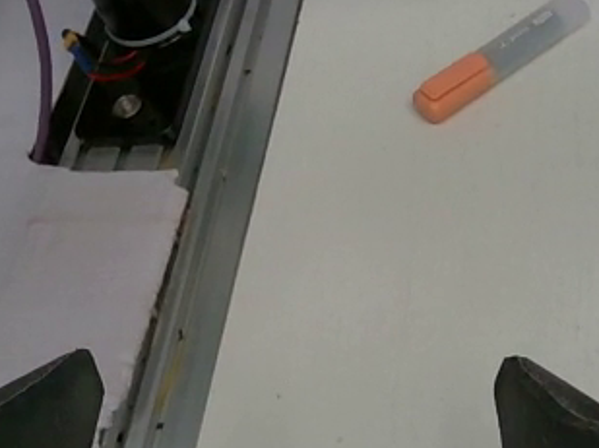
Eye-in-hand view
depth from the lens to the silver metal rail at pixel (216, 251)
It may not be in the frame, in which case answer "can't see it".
43cm
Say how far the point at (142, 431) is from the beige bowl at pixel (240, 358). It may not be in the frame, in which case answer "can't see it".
can't see it
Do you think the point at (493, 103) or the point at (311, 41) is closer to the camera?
the point at (493, 103)
